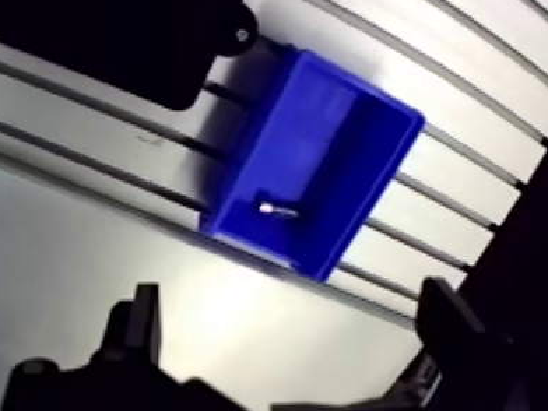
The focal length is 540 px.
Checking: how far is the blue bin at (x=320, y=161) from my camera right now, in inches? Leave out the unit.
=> 17.8
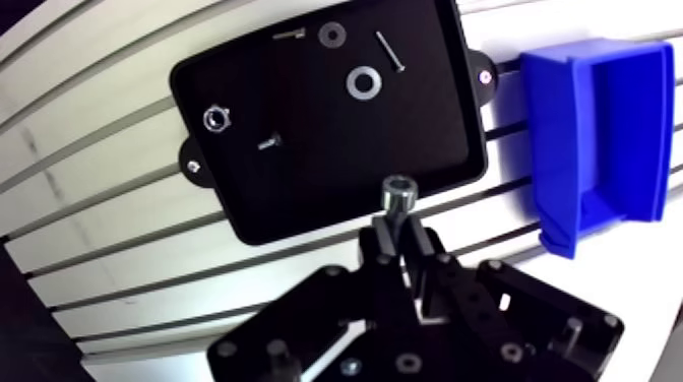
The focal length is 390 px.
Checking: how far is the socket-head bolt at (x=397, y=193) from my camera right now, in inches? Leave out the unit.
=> 6.4
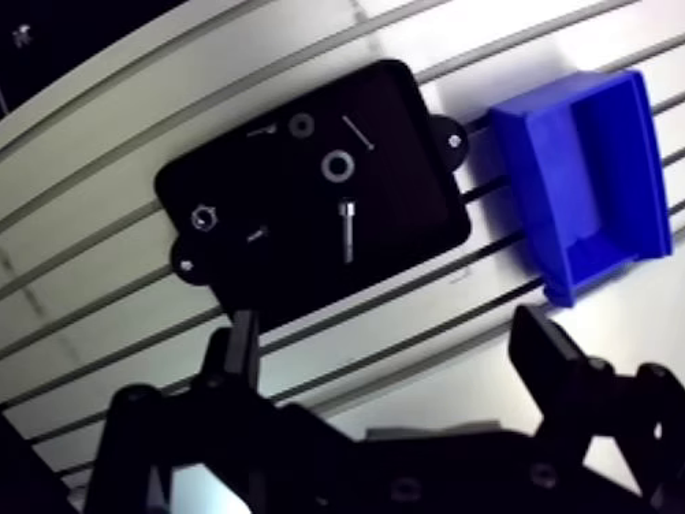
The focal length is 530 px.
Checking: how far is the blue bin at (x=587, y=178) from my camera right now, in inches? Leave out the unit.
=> 15.9
